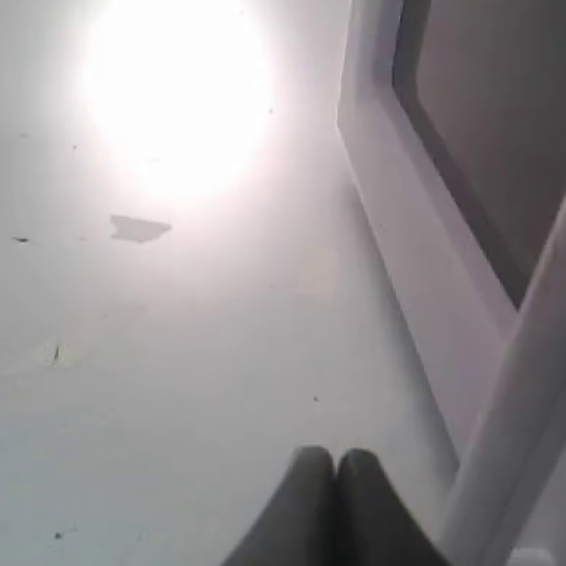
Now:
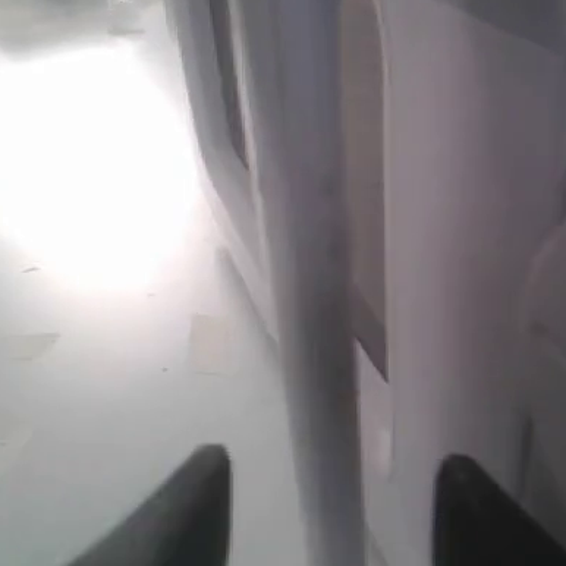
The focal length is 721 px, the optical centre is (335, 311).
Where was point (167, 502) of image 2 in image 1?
on the gripper
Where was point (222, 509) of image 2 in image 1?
on the gripper
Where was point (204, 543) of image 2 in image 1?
on the gripper
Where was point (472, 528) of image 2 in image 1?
on the gripper
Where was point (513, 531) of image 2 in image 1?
on the gripper
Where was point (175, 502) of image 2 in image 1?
on the gripper
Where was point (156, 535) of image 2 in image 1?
on the gripper
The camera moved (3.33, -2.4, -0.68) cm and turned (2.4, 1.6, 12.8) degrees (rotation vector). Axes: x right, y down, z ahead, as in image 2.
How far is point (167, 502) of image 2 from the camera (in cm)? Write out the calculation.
Same point in image 1: it moves with the camera, so can't triangulate
Estimated depth ≈ 9.6 cm
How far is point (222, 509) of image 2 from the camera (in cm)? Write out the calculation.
Same point in image 1: it moves with the camera, so can't triangulate
Estimated depth ≈ 10.8 cm
